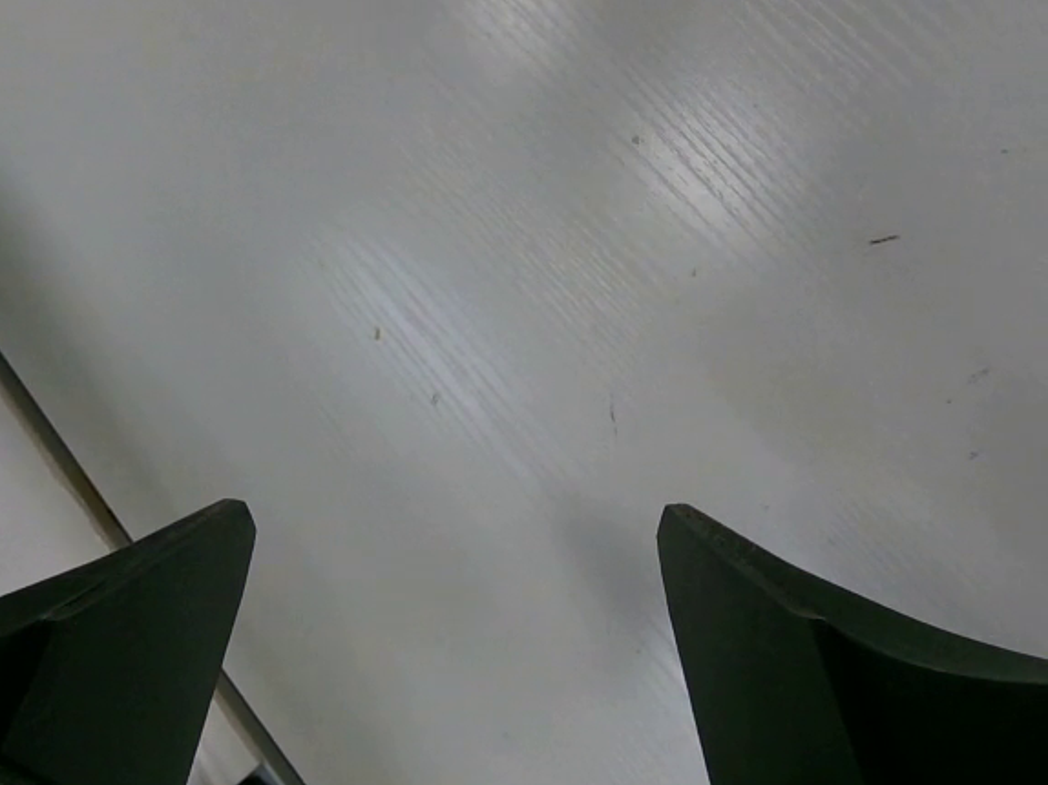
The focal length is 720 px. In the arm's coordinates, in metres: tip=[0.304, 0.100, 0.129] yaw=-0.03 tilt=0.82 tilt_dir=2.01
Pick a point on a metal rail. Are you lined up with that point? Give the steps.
Metal rail: at (44, 433)
Going straight down, the gripper lands at: (607, 435)
Error right in the image: about -0.325 m
Error up in the image: about -0.025 m
Image right, in the arm's axes = (cos(yaw), sin(yaw)) = (cos(-0.03), sin(-0.03)) = (1.000, -0.030)
Image up, in the arm's axes = (-sin(yaw), cos(yaw)) = (0.030, 1.000)
Move = error right * image right + error up * image up = -0.325 * (1.000, -0.030) + (-0.025) * (0.030, 1.000) = (-0.326, -0.015) m
New position = tip + move = (0.304, 0.100) + (-0.326, -0.015) = (-0.022, 0.085) m
Distance to move = sqrt((-0.326)^2 + (-0.015)^2) = 0.326 m
Lined up (within 0.02 m)? 0.326 >= 0.02, so no
